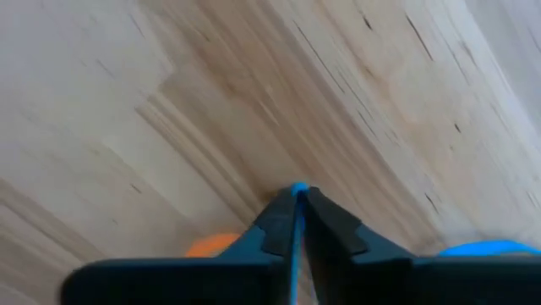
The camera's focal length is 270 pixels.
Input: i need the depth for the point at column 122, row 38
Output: about 3.6 in
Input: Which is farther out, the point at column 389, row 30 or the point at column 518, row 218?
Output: the point at column 518, row 218
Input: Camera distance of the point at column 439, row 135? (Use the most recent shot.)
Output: about 4.4 in
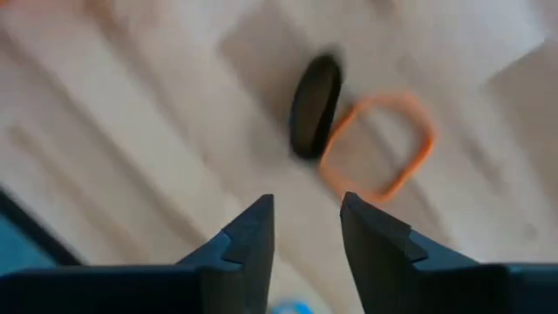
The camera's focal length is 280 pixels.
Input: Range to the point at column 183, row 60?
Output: about 6.1 in
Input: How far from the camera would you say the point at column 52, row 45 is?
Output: about 6.3 in
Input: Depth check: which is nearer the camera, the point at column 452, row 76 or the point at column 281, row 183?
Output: the point at column 452, row 76
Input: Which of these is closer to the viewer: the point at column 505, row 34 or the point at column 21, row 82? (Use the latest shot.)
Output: the point at column 505, row 34
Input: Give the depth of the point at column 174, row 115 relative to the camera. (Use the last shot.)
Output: about 6.5 in
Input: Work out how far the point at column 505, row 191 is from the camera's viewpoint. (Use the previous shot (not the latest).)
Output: about 4.8 in
